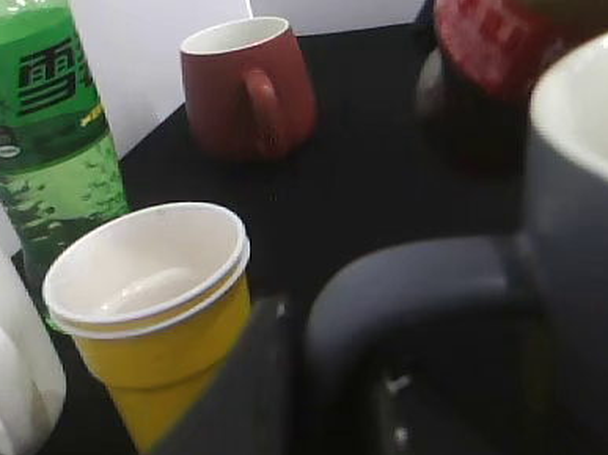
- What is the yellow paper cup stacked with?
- Another paper cup.
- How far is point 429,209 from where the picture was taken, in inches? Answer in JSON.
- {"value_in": 17.1}
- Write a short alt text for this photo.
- Several mugs, paper cups and a green soda bottle stand on a black surface.
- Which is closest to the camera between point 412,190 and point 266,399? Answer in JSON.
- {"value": "point 266,399"}
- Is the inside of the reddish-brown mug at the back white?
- Yes, it is white.
